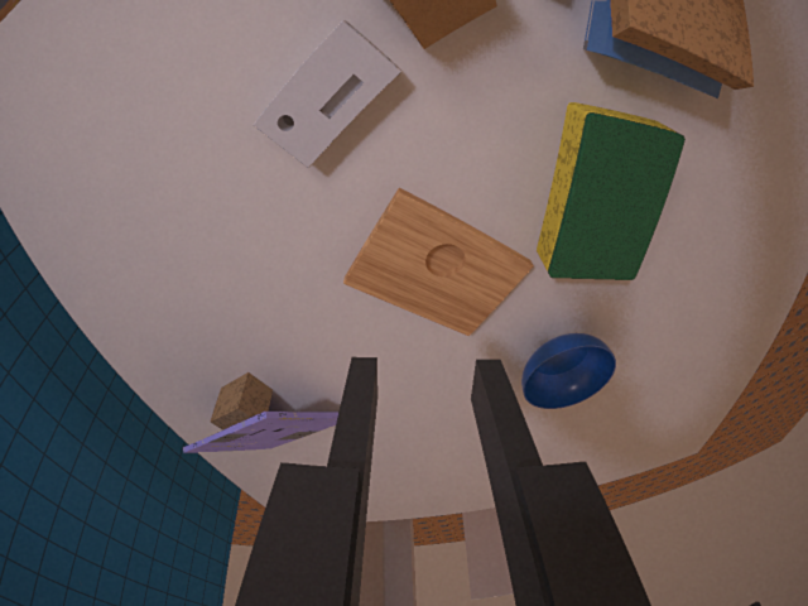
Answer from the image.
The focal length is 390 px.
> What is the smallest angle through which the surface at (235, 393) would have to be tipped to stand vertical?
1 deg.
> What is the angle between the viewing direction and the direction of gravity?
40 deg.
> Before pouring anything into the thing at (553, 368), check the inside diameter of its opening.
9 cm.
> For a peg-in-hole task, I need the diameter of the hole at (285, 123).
1 cm.
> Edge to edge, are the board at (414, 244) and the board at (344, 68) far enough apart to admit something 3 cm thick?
Yes.
